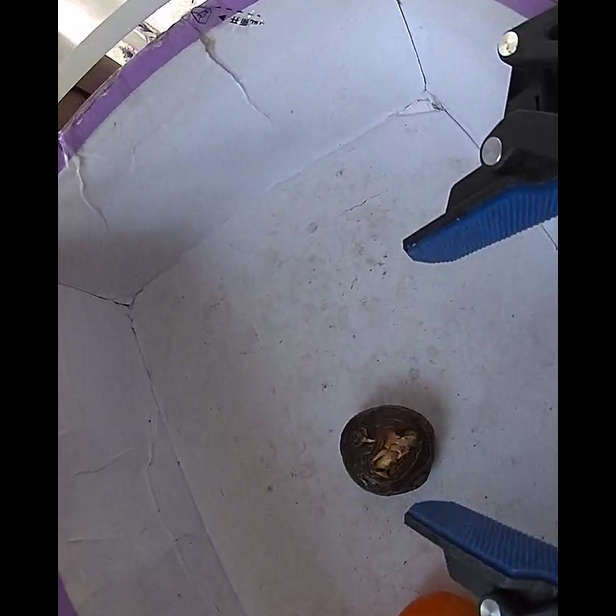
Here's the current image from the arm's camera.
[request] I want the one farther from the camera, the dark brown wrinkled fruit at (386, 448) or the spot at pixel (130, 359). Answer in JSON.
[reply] {"value": "spot at pixel (130, 359)"}
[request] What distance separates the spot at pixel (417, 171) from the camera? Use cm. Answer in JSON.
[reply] {"value_cm": 19.9}
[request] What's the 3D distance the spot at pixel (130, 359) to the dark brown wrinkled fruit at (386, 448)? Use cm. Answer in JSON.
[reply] {"value_cm": 16.7}
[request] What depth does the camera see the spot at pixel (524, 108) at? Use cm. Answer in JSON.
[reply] {"value_cm": 6.9}
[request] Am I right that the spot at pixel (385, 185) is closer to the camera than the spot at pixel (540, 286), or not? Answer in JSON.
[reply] {"value": false}
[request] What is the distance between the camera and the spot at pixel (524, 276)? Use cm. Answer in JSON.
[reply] {"value_cm": 16.8}
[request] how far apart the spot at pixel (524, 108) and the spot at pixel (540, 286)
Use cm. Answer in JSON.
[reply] {"value_cm": 11.7}
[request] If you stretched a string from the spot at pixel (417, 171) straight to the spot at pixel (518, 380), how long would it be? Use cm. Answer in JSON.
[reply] {"value_cm": 11.6}
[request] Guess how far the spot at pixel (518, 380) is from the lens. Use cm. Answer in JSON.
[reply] {"value_cm": 15.9}
